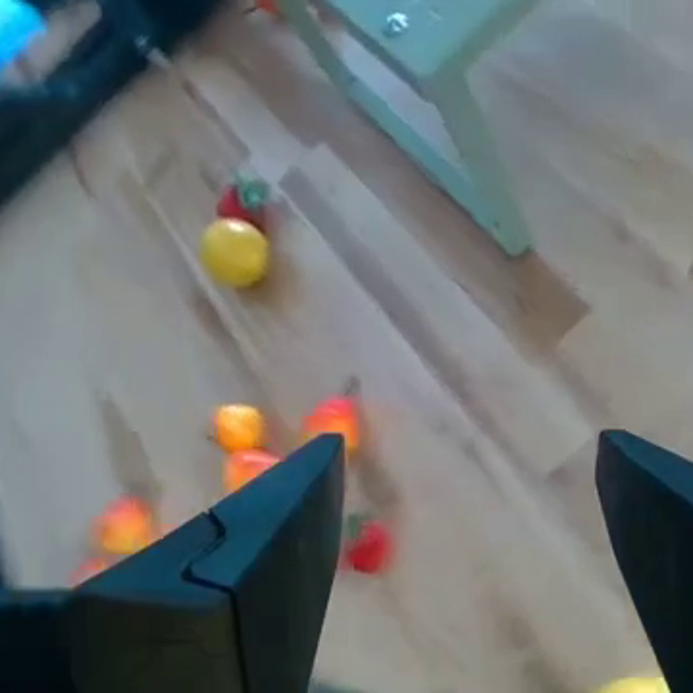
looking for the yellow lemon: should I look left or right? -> left
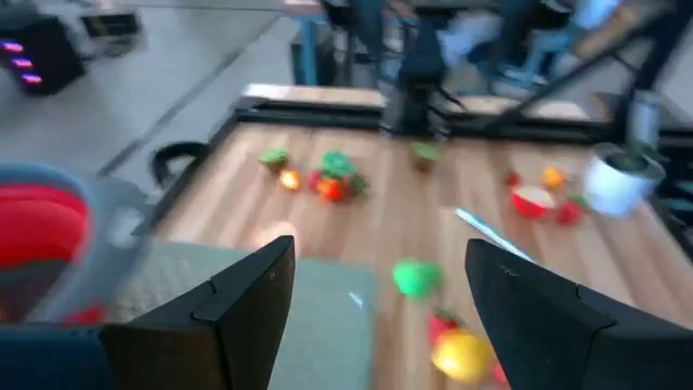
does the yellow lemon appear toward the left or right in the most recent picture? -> right
